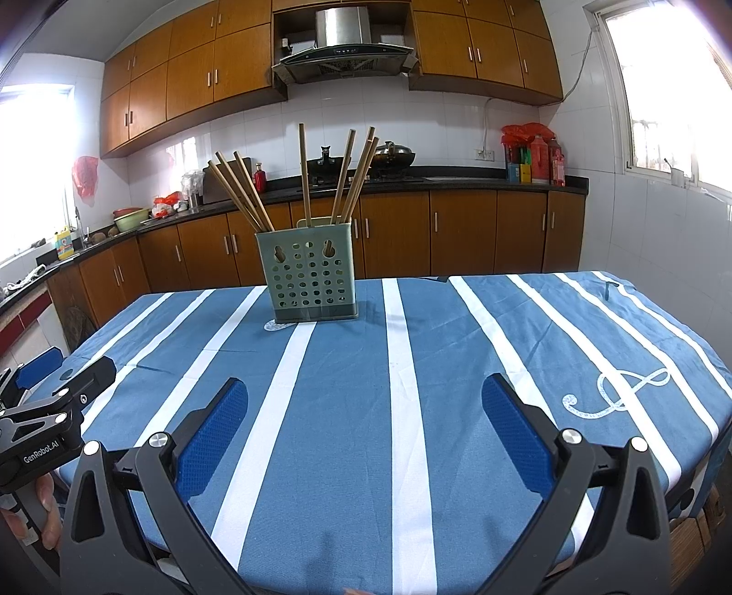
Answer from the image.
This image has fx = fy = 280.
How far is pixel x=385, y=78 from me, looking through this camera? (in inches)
61.1 in

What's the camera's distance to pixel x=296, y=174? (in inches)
71.5 in

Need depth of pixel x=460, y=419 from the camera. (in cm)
22.4 cm

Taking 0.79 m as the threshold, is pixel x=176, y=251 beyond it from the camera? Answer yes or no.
yes

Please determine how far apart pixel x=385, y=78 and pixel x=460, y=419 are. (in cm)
211.7 cm

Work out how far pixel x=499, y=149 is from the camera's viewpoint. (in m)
1.759 m

